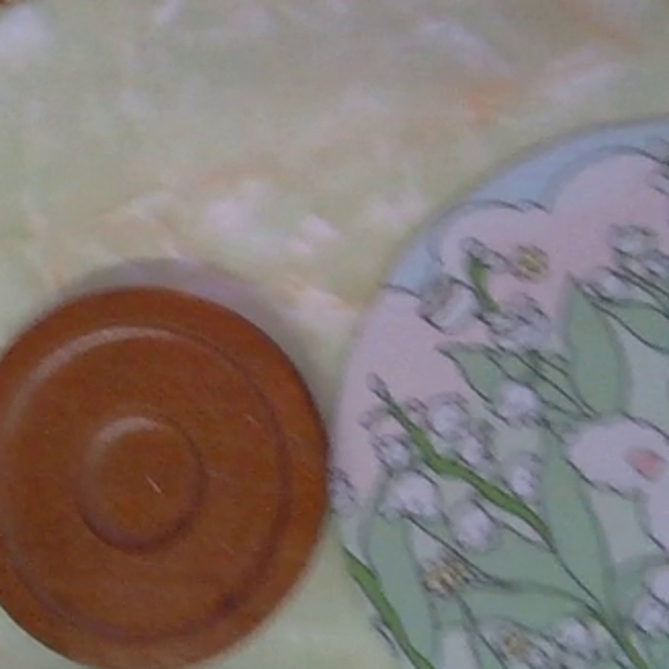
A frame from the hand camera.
[request] Tell me the sideways distance I'd have to cover to line up with the round bunny-print coaster at column 645, row 387. Roughly is fine.
[reply] 4 inches to the right.
[request] How far away does the round bunny-print coaster at column 645, row 387 sit from the point where this was shot? Roughly is fine.
[reply] 8 inches.
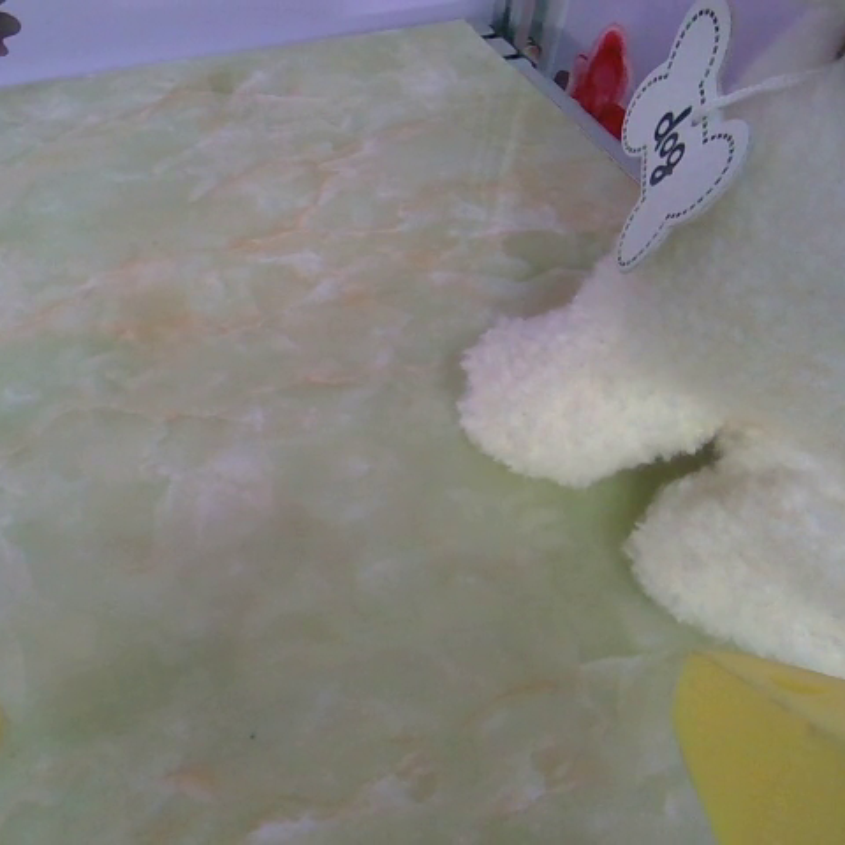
[request] Tell me the sideways distance I'd have to cover to line up with the white plush toy at column 736, row 338. Roughly is fine.
[reply] 3 inches to the right.
[request] How far away does the white plush toy at column 736, row 338 sit from the point where this was shot? Roughly is fine.
[reply] 5 inches.
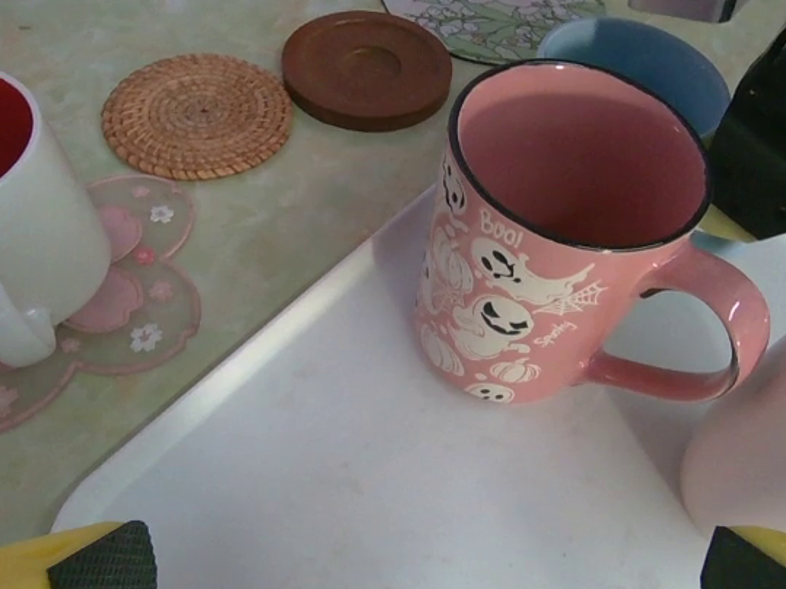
[request] Tell me the sideways distance I'd have to cover to line up with the brown coaster at column 194, row 115. Roughly is fine.
[reply] 5 inches to the left.
[request] How far away does the patterned coaster at column 139, row 320 sit from the point where this was shot? Roughly is fine.
[reply] 10 inches.
